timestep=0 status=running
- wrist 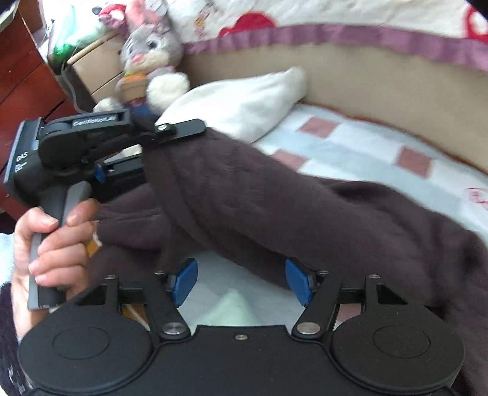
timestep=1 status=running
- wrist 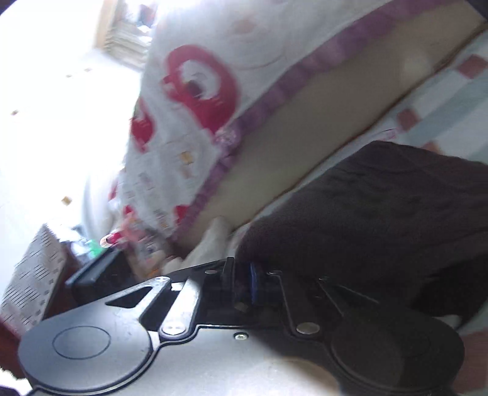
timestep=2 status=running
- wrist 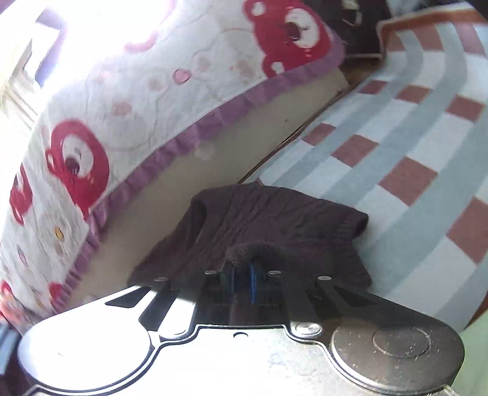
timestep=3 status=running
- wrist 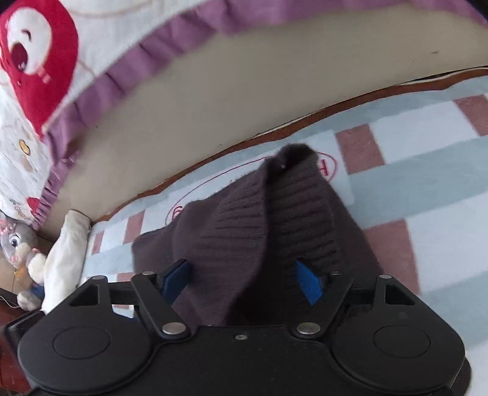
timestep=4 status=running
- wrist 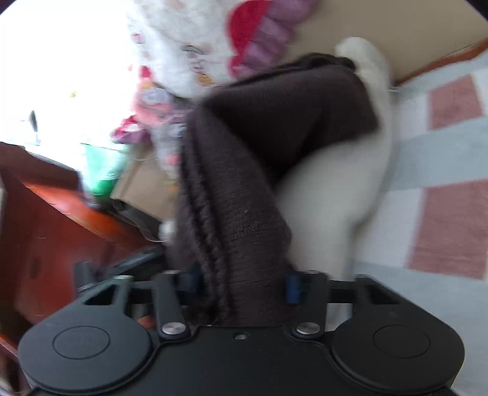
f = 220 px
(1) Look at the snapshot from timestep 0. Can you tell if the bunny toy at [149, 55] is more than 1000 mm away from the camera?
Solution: nope
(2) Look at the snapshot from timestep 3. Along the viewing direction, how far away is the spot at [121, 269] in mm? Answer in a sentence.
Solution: In camera coordinates, the spot at [121, 269] has a depth of 411 mm.
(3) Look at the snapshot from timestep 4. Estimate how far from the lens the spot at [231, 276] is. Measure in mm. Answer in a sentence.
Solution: The spot at [231, 276] has a depth from the camera of 97 mm.
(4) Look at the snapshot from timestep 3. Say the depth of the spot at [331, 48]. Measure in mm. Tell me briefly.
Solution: The spot at [331, 48] sits 187 mm from the camera.
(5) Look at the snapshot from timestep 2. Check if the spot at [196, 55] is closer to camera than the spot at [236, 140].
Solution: yep
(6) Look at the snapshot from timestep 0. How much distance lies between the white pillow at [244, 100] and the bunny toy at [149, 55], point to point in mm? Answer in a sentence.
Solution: Taking depth into account, the white pillow at [244, 100] and the bunny toy at [149, 55] are 367 mm apart.
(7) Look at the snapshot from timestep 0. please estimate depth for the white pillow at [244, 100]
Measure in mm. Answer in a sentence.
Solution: The white pillow at [244, 100] has a depth from the camera of 408 mm.
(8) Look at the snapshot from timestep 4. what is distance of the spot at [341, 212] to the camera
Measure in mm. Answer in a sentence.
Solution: The distance from the camera to the spot at [341, 212] comes out to 157 mm.
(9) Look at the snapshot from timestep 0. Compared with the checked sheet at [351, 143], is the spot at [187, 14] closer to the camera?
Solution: nope
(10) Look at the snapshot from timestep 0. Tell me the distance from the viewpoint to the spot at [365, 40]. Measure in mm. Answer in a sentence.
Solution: The z-distance from the camera to the spot at [365, 40] is 266 mm.
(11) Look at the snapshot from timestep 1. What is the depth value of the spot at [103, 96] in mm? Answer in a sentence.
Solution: Measured from the camera, the spot at [103, 96] is 1500 mm away.
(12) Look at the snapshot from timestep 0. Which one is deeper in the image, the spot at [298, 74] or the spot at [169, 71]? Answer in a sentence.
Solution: Of the spot at [169, 71] and the spot at [298, 74], the one with the larger depth is the spot at [169, 71].
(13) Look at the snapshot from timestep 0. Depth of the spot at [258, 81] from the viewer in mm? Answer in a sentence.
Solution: The camera is separated from the spot at [258, 81] by 434 mm.
